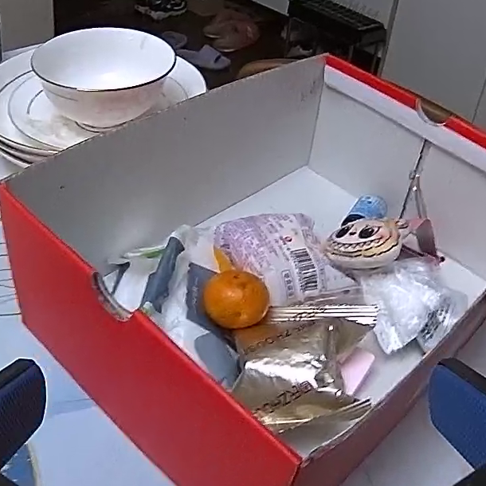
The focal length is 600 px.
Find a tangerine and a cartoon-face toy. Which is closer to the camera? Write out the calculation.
Tangerine: at (237, 297), depth ≈ 32.7 cm
Cartoon-face toy: at (365, 243), depth ≈ 36.1 cm
Depths: 32.7 < 36.1
Answer: tangerine
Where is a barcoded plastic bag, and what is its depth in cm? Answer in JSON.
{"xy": [284, 248], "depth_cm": 36.2}
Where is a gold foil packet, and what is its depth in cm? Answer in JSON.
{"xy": [293, 376], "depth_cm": 29.2}
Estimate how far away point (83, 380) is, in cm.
31.8
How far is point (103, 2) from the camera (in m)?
2.766
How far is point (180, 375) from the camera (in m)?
0.227
